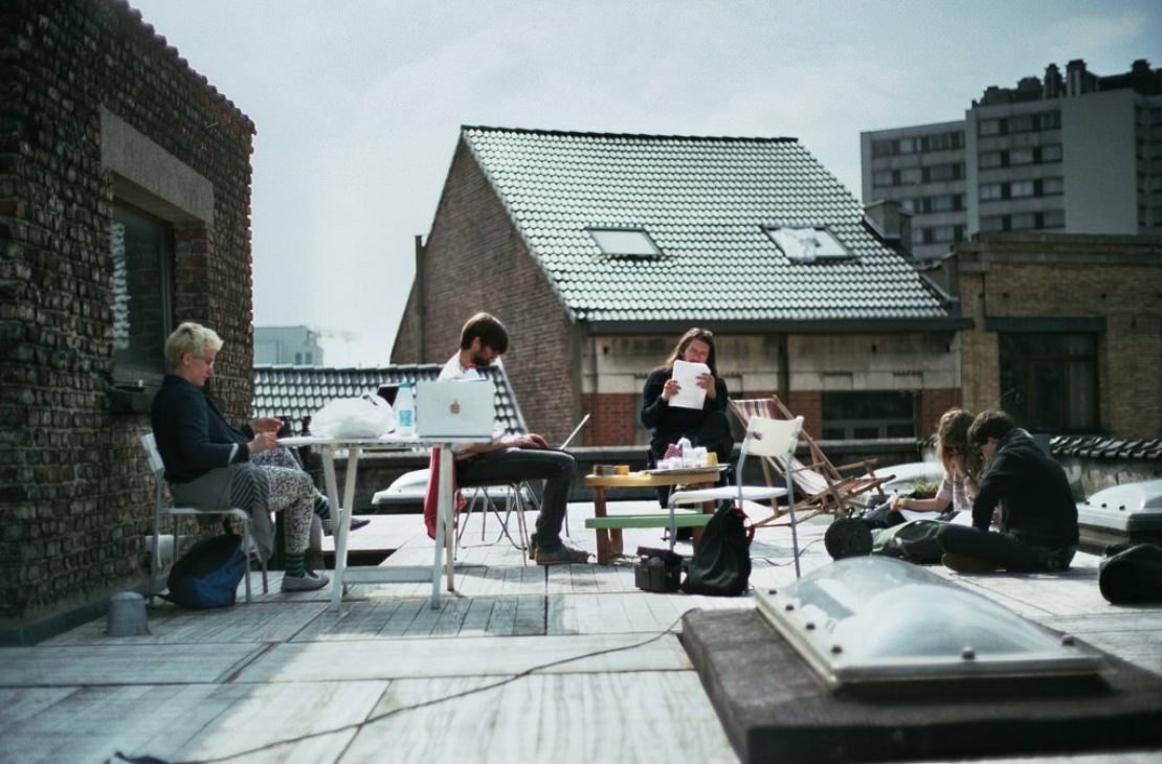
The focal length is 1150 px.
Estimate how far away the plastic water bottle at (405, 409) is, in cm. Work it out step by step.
Edge pixels: (403, 382), (404, 437)
True size: about 31.5 cm
Size in the image = sqrt((404 - 403)^2 + (437 - 382)^2) = 55 px
Distance = focal length * true size / size in the image = 1150 * 31.5 / 55 = 658.6 cm
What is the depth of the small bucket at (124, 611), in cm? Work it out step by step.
Edge pixels: (127, 591), (127, 637)
True size: about 21.6 cm
Size in the image = 637 - 591 = 46 px
Distance = focal length * true size / size in the image = 1150 * 21.6 / 46 = 540.0 cm
